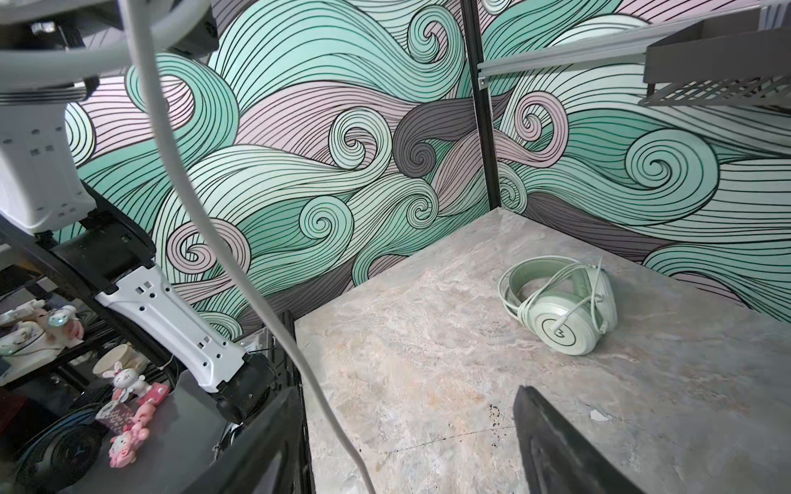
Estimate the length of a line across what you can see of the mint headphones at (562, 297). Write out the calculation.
Physical size: about 15.1 cm
Edge pixels: (529, 330), (595, 266)
Size in the image = sqrt((595 - 529)^2 + (330 - 266)^2) = 92 px
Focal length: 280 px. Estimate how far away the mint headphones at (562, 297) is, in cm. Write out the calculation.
Depth = focal length * physical size / size in the image = 280 * 15.1 / 92 = 46.0 cm
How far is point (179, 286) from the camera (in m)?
0.672
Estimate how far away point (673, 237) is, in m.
0.525
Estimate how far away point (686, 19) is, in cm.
38.7
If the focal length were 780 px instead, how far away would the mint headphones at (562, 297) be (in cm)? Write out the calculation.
Depth = focal length * physical size / size in the image = 780 * 15.1 / 92 = 128.0 cm
